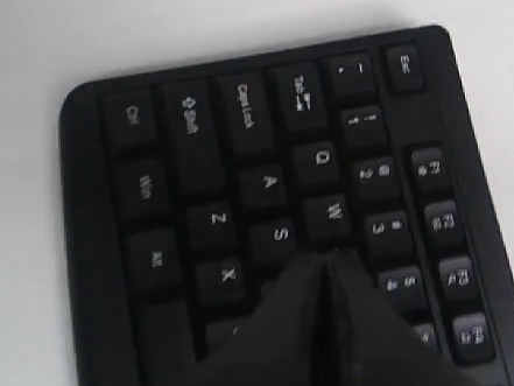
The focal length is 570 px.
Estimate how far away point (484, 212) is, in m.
0.199
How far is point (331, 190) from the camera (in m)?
0.195
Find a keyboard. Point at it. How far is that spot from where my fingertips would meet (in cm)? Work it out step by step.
Where the fingertips would meet: pixel (323, 323), depth: about 12.0 cm
Keyboard: pixel (209, 170), depth: about 19.4 cm
Forward = object depth - fingertip depth = 19.4 - 12.0 = 7.4 cm
Right of the fingertips: about -3.8 cm
Down from the fingertips: about -3.1 cm
Distance = sqrt(forward^2 + right^2 + down^2) = sqrt(7.4^2 + (-3.8)^2 + (-3.1)^2) = 8.9 cm
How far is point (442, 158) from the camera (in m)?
0.199
